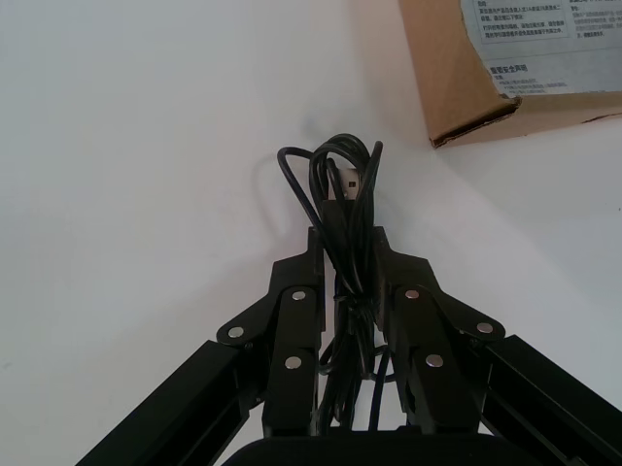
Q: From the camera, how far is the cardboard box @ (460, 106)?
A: about 173 mm
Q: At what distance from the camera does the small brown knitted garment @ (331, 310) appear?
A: small brown knitted garment not found
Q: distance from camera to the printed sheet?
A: about 236 mm
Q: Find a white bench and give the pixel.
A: (51, 147)
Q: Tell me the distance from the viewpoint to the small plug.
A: about 162 mm
